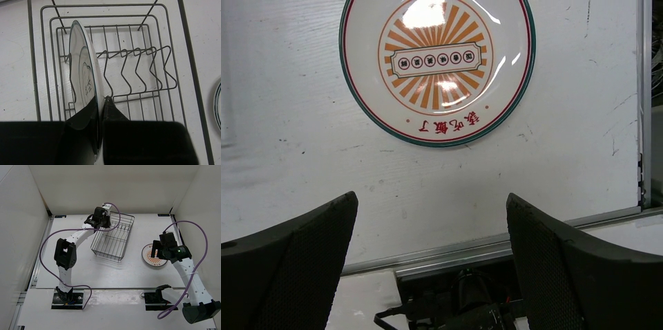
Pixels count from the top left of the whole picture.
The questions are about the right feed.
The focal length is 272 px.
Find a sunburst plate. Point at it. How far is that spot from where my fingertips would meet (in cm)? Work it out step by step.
Where the fingertips would meet: pixel (430, 199), depth ≈ 14.9 cm
Sunburst plate: pixel (437, 68), depth ≈ 29.4 cm
Ahead = object depth - fingertip depth = 29.4 - 14.9 = 14.5 cm
Right of the fingertips ≈ 0.1 cm
Down from the fingertips ≈ -12.6 cm
Distance = √(ahead² + right² + down²) = √(14.5² + 0.1² + (-12.6)²) = 19.2 cm
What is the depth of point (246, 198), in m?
0.335
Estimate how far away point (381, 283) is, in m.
0.370
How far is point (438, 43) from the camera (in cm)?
28.8
